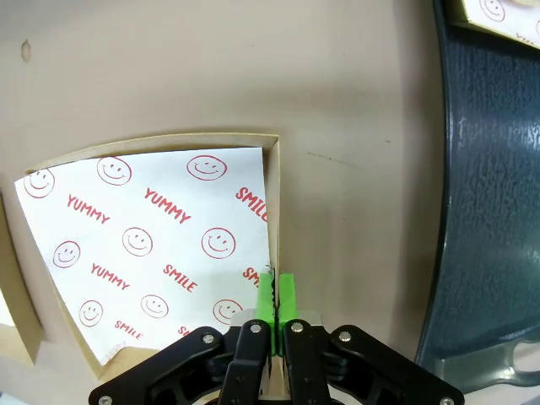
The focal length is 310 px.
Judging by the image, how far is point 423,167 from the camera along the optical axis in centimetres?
14.0

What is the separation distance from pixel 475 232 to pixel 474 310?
5.7 centimetres

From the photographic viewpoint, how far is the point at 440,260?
0.14 metres

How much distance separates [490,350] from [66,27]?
1.149 feet

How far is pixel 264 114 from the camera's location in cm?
13.7

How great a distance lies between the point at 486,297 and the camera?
154 millimetres

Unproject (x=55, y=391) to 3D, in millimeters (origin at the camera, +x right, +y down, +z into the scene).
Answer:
(-219, 185, 214)

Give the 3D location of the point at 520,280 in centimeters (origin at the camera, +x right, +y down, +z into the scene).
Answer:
(16.6, 4.7, 15.0)

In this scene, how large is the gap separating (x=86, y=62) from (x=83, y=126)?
0.118 ft

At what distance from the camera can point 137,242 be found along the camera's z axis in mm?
151

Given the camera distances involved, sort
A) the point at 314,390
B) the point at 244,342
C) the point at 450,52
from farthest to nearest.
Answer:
1. the point at 450,52
2. the point at 244,342
3. the point at 314,390

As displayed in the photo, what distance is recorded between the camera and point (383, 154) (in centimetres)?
14.0

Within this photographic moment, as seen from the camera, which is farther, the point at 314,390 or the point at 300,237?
the point at 300,237

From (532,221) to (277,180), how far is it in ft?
0.53

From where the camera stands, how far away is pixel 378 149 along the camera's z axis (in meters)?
0.14

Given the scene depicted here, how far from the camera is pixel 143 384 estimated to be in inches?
2.86

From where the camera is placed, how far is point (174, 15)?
4.88 inches

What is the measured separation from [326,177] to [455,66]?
88mm

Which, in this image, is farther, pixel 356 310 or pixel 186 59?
pixel 356 310

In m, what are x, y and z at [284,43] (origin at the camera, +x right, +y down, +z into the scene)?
(0.007, -0.076, 0.127)

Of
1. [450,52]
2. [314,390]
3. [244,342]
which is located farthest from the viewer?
[450,52]

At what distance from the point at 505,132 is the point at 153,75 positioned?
0.608 ft
